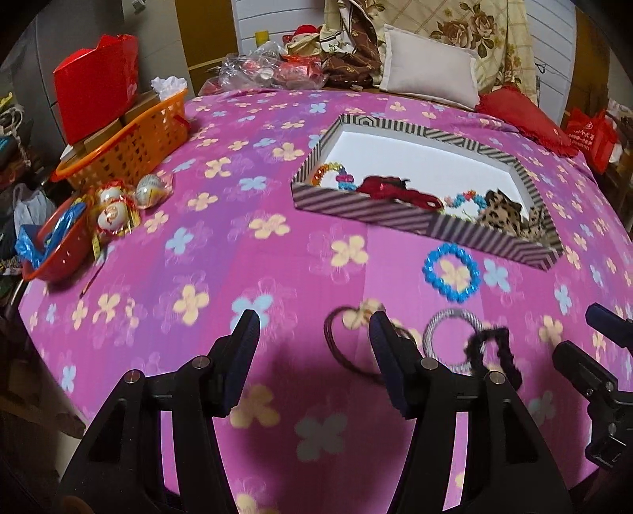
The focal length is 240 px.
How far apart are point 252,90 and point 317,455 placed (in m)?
0.881

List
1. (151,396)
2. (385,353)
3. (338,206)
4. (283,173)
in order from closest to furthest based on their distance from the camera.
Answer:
(151,396) → (385,353) → (338,206) → (283,173)

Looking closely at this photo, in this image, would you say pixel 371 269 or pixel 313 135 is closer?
pixel 371 269

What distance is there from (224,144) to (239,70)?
19.85 inches

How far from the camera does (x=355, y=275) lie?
0.214 meters

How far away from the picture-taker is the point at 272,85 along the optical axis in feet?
2.302

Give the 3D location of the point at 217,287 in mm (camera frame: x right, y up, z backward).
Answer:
(-89, -27, -215)

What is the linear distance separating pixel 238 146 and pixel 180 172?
115 mm

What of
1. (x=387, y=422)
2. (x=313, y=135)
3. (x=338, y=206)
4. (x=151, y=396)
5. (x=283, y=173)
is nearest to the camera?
(x=151, y=396)

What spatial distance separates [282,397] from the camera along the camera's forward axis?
15.4 cm

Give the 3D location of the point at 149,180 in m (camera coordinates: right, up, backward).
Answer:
(-0.237, 0.114, -0.283)

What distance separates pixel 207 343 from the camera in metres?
0.181

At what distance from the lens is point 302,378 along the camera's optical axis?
16.3 centimetres

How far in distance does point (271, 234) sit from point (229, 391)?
19.4 cm

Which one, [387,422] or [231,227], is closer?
[387,422]

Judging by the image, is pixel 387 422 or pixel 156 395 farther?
pixel 387 422

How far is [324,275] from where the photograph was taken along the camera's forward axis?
216 mm

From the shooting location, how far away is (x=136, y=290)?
216 mm

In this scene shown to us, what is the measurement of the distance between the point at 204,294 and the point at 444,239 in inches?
9.64

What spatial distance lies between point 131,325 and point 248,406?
150mm

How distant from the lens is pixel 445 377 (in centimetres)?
6.6

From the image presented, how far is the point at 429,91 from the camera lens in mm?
667

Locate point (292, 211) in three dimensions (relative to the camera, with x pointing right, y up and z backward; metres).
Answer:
(-0.024, 0.053, -0.271)
